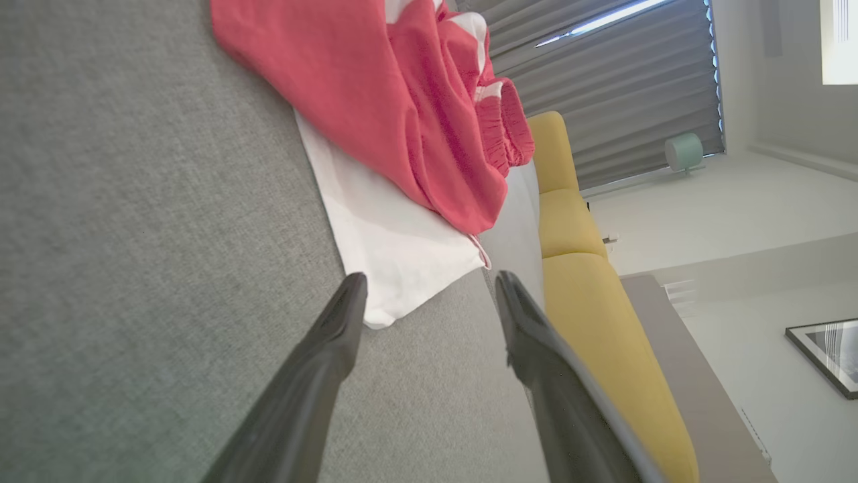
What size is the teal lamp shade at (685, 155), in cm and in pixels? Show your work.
Real size ≈ 29.8 cm
Opposite edges: (679, 135), (689, 168)
Apparent size = √((689 - 679)² + (168 - 135)²) = 34 px
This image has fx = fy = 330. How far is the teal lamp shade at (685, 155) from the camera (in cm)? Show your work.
Distance from the camera = focal length × real size / apparent size = 330 × 29.8 / 34 = 289.2 cm
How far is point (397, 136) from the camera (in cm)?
16.8
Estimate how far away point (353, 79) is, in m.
0.155
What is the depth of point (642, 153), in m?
3.251
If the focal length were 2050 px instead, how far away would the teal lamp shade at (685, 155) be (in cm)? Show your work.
Distance from the camera = focal length × real size / apparent size = 2050 × 29.8 / 34 = 1796.8 cm
